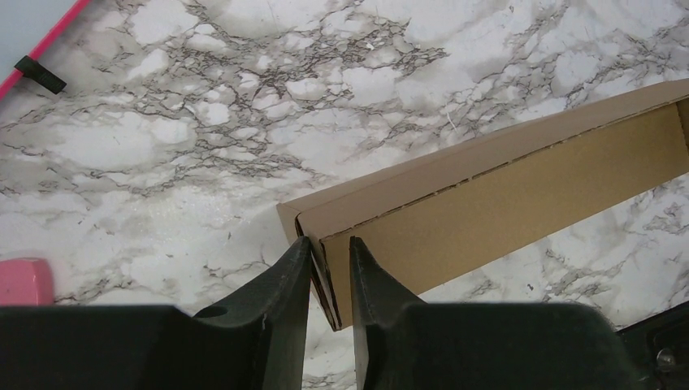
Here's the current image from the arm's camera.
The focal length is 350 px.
Q: Which direction, left or right, would a camera pan that heads away from the small pink eraser at (24, 272)?
A: right
Q: Would turning the camera right reduce the error in centring the small pink eraser at (24, 272)?
A: no
